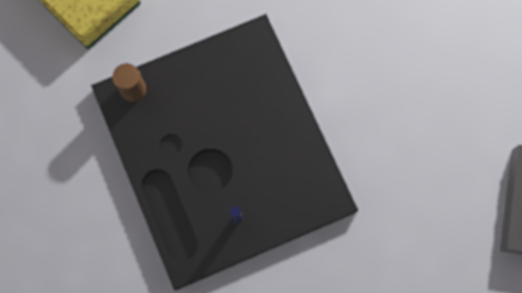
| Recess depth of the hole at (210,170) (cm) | 0.8 centimeters |
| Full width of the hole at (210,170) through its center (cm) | 3.5 centimeters |
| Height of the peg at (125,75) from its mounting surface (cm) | 3.0 centimeters |
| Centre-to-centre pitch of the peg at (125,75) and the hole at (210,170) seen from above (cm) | 9.0 centimeters |
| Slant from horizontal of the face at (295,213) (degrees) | 0 degrees |
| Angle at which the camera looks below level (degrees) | 74 degrees |
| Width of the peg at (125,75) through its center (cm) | 2.0 centimeters |
